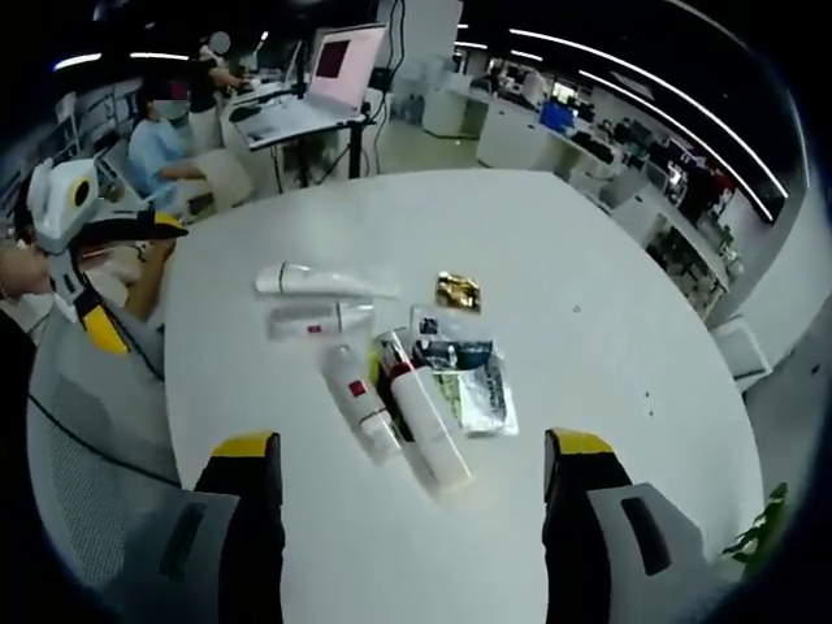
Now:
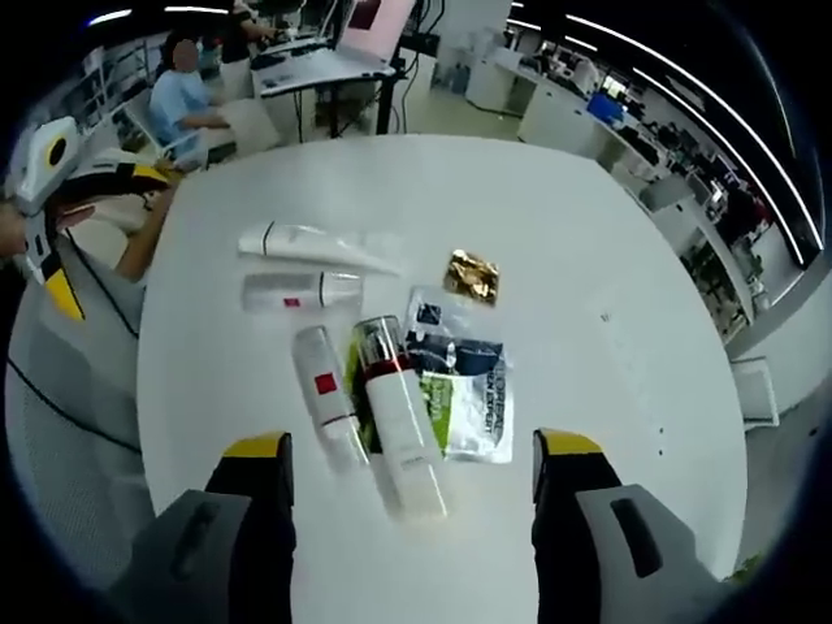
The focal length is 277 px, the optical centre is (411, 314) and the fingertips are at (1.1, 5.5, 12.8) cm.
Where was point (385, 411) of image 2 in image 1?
[411, 401]
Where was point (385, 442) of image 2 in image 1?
[414, 427]
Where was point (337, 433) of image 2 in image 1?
[373, 425]
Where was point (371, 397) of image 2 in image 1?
[396, 395]
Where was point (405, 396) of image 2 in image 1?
[422, 392]
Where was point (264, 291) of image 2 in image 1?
[290, 322]
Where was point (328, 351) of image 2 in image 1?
[353, 364]
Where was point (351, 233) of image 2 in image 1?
[350, 267]
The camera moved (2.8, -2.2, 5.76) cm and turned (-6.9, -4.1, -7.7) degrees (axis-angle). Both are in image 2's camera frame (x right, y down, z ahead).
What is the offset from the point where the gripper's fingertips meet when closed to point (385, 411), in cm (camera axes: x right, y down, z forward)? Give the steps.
Match in image 1: (411, 401)
Lens distortion: small
Corrected for the turn = (411, 401) rotated by (6.9, 4.1, 7.7) degrees = (421, 366)
Disparity in y = 366 - 411 = -45 px
Pixels from centre = 366 - 314 = 52 px
Depth = (focal length * move down - pixels from centre * move ahead) / disparity = (277 * (-2.2) - 52 * 5.76) / (-45) = (-609.4 - 299.52) / (-45) = -908.92 / (-45) = 20.2 cm
Right of the camera ≈ -2.0 cm
Down from the camera ≈ 7.5 cm
From the fingertips = (right, down, depth) - fingertips = (-2.0, 7.5, 20.2) - (1.1, 5.5, 12.8) = (-3.1, 2.0, 7.4) cm
Is that point where the fingertips would close? no
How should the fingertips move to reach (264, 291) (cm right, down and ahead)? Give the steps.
Match in image 1: (290, 322)
Lens distortion: too large to triangulate
Depth by eye ≈ 23.8 cm
Right of the camera ≈ -14.1 cm
Down from the camera ≈ -2.1 cm
From the fingertips = (right, down, depth) - fingertips = (-14.1, -2.1, 23.8) - (1.1, 5.5, 12.8) = (-15.2, -7.6, 11.0) cm
Is that point where the fingertips would close? no
